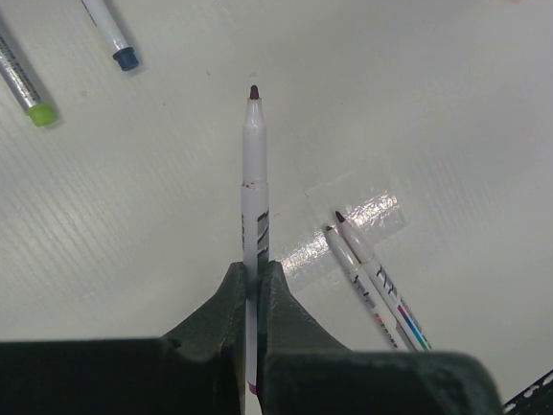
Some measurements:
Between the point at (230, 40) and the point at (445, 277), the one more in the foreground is the point at (230, 40).
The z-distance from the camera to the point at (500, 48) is 23 cm.
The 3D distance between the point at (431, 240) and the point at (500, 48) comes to 13 cm.
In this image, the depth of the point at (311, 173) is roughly 21 cm.
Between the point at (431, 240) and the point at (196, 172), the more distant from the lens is the point at (431, 240).
